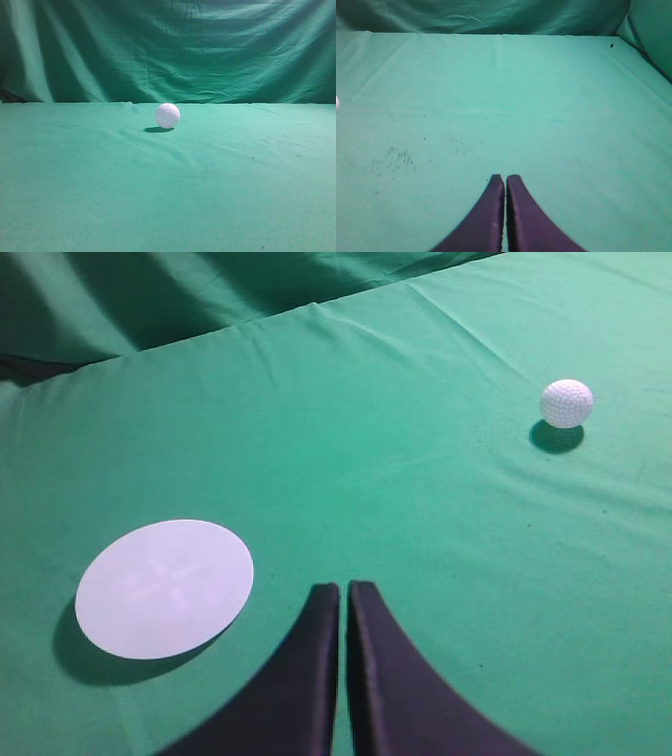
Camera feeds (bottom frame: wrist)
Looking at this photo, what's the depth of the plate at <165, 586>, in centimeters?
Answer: Depth: 36.0 cm.
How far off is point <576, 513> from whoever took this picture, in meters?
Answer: That's 0.367 m.
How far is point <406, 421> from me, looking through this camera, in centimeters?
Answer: 47.7 cm, roughly.
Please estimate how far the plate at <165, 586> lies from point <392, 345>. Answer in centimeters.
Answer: That's roughly 37.0 cm.
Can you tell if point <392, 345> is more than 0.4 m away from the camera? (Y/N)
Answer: Y.
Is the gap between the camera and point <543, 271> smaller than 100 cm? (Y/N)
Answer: Y.
